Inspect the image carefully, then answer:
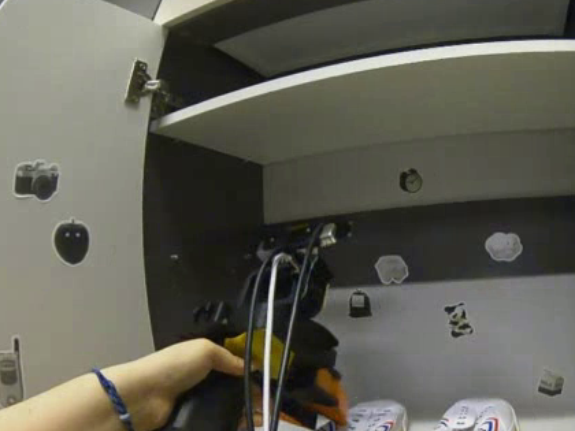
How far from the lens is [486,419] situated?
398 mm

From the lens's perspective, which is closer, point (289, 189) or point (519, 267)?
point (519, 267)

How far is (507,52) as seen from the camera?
1.151 ft

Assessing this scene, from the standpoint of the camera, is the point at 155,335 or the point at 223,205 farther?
the point at 223,205

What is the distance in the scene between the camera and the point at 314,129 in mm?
598

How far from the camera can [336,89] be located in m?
0.469

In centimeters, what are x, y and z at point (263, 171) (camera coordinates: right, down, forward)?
(-4.4, -8.4, 75.1)

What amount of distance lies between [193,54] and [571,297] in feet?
2.255

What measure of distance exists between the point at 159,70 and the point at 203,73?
0.324 ft

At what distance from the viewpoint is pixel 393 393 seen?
596 mm

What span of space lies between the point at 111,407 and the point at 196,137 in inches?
16.71

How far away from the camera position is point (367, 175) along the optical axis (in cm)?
66.1

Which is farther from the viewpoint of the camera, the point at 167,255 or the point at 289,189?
the point at 289,189

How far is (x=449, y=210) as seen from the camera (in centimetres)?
59.5

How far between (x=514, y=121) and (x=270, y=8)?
0.386 meters

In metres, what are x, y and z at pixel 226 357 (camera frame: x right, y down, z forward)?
(-0.053, 0.122, 0.330)

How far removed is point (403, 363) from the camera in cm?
59.5

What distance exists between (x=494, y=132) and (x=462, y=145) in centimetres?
5.4

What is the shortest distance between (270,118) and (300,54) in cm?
24.5

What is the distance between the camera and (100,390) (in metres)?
0.265

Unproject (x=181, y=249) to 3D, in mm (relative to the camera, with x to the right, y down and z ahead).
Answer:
(-142, 44, 571)
